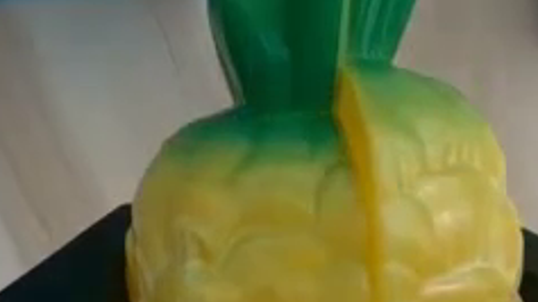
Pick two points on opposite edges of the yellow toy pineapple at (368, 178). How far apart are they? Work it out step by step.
True span ≈ 3.9 cm
Opposite edges: (144, 178), (505, 178)
Apparent span = 505 − 144 = 361 px
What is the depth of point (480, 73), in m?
0.193
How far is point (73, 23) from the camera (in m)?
0.197
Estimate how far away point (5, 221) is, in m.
0.199
